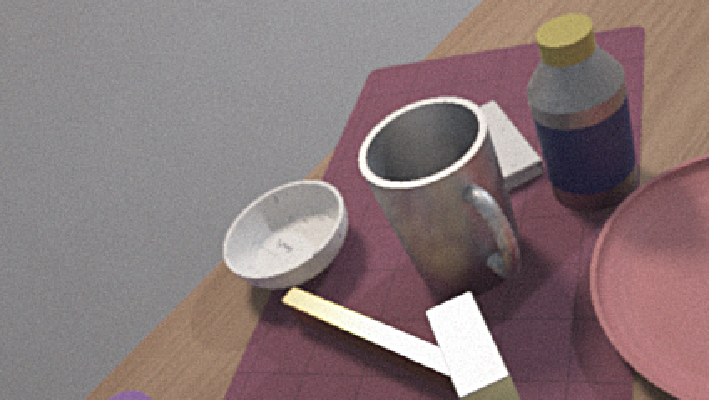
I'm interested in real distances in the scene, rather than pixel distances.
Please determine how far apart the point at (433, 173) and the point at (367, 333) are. 4.3 in.
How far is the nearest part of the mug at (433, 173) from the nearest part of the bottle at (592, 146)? 1.2 in.
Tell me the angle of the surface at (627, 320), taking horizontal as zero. 22°.
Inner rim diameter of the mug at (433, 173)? 2.6 in.
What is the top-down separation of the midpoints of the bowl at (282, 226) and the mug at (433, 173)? 5.0 in.
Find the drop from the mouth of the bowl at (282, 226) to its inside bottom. 0.9 in.
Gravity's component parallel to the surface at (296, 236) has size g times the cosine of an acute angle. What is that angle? 90°.
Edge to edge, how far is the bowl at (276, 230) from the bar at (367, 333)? 0.3 in.
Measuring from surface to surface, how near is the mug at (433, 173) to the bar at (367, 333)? 1.6 in.
